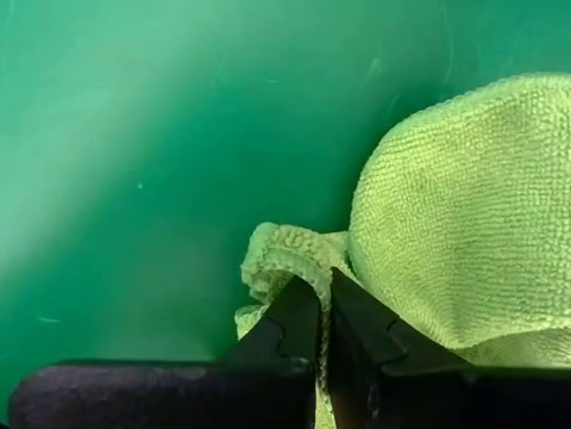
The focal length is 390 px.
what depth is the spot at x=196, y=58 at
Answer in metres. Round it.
I'd say 0.14 m.
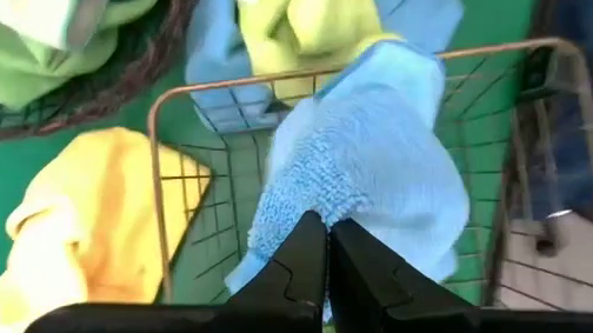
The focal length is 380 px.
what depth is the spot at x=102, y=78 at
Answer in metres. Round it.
I'd say 0.37 m.
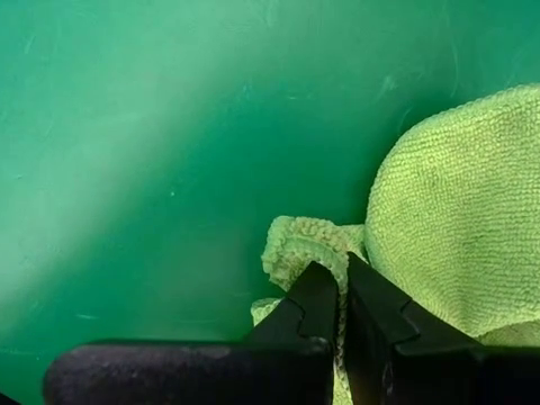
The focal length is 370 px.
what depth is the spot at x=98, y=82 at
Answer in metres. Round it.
I'd say 0.14 m.
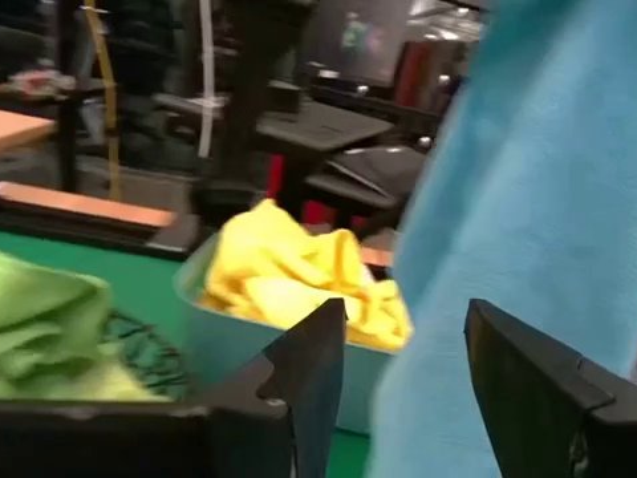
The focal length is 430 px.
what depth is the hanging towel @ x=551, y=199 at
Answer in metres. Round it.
I'd say 0.13 m.
